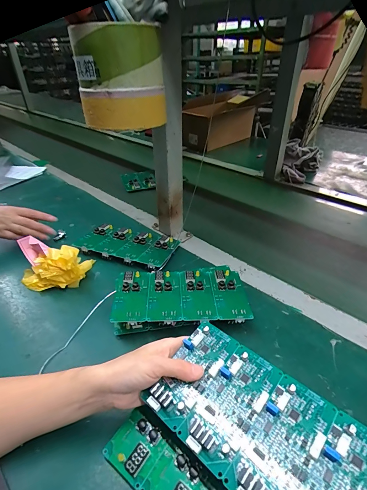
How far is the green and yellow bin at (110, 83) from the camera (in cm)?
38.1
